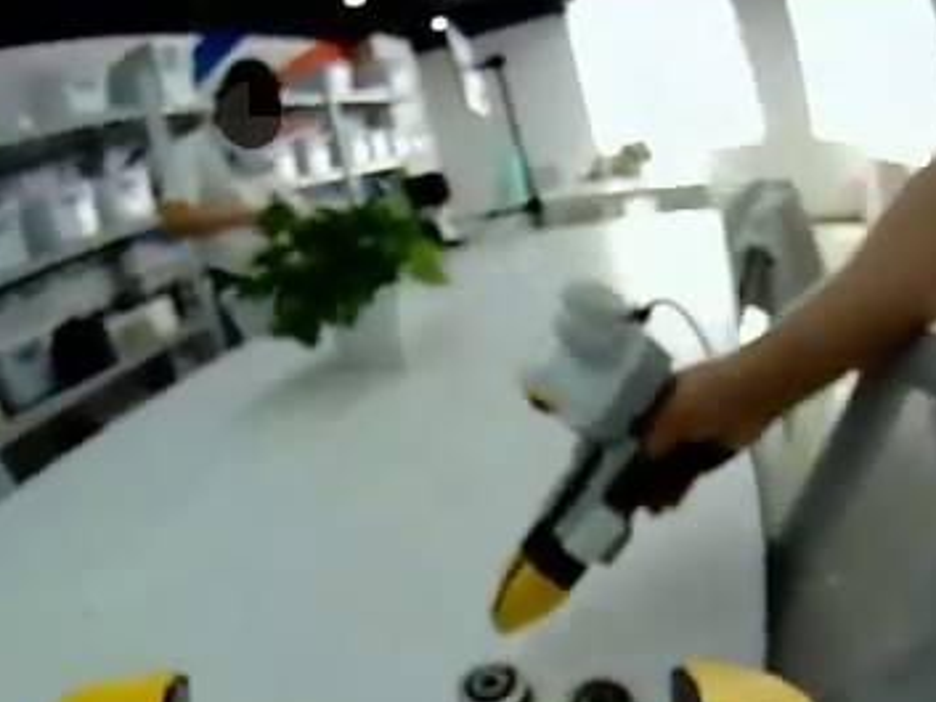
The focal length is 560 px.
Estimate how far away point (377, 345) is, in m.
0.958
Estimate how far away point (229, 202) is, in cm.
151.6
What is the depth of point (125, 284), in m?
2.682
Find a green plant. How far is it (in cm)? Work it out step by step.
Pixel: (322, 268)
Edges: (245, 295), (415, 215)
Span in pixels = sqrt((415 - 245)**2 + (295 - 215)**2) = 188 px
Real span ~ 31.5 cm
Distance = focal length * real span / span in pixels = 560 * 31.5 / 188 = 93.8 cm
